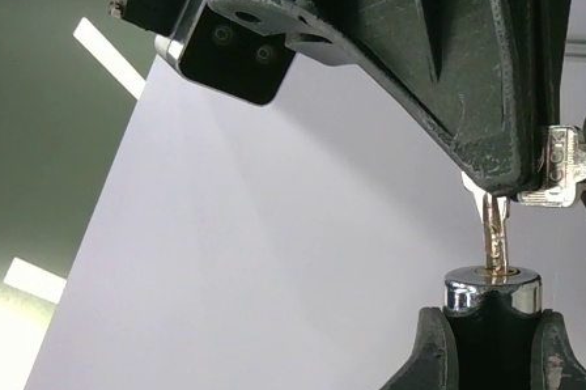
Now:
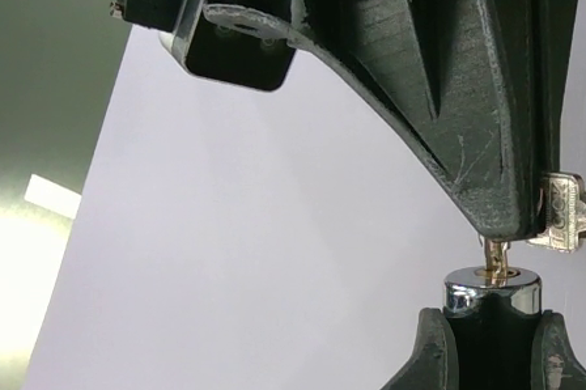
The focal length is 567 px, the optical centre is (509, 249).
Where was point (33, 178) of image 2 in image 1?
[15, 261]
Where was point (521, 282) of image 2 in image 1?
moved
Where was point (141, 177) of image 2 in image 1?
[132, 259]
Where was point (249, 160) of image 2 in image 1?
[239, 241]
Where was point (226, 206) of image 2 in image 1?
[215, 286]
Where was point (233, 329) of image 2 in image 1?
out of view
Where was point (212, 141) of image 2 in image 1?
[204, 224]
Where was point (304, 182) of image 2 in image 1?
[292, 263]
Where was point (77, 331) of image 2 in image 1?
out of view
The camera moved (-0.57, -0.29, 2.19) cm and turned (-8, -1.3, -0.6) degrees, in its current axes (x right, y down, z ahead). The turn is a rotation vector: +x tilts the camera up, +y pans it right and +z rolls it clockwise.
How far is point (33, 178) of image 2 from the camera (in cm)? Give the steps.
In image 1: (15, 261)
Lens distortion: too large to triangulate
Estimated depth ≈ 160.8 cm
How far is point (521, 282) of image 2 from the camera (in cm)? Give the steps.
In image 1: it moved, so can't triangulate
Estimated depth ≈ 13.2 cm
